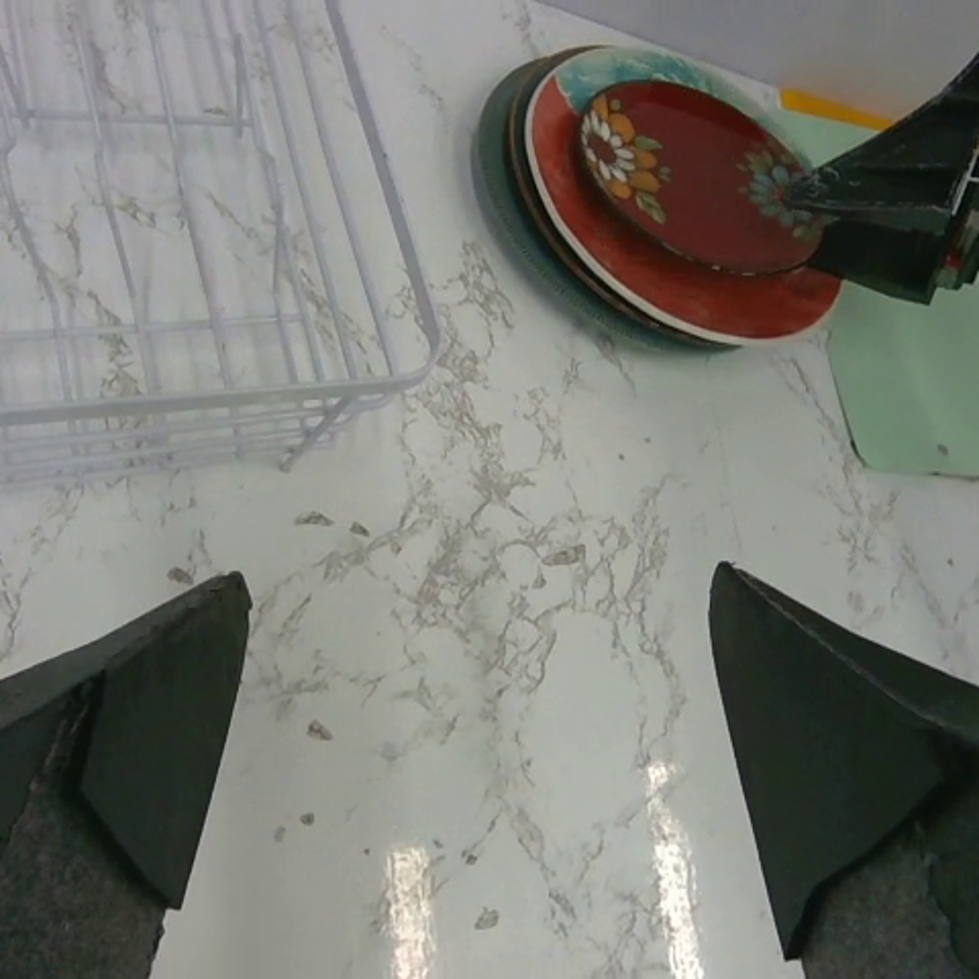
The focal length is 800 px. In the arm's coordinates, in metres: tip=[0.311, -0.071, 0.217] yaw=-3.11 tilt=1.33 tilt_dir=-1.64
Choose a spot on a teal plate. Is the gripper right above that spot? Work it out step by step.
Teal plate: pixel (506, 213)
Going straight down, the gripper lands at: (288, 736)
Gap right in the image ≈ 0.086 m
Gap up in the image ≈ 0.278 m
Image right, in the arm's axes = (cos(yaw), sin(yaw)) = (cos(-3.11), sin(-3.11)) = (-1.000, -0.032)
Image up, in the arm's axes = (-sin(yaw), cos(yaw)) = (0.032, -1.000)
Move = gap right × image right + gap up × image up = 0.086 × (-1.000, -0.032) + 0.278 × (0.032, -1.000) = (-0.077, -0.281) m
New position = tip + move = (0.311, -0.071) + (-0.077, -0.281) = (0.234, -0.352) m
Length of the move = √((-0.077)² + (-0.281)²) = 0.291 m
Lined up (within 0.02 m)? 0.291 ≥ 0.02, so no
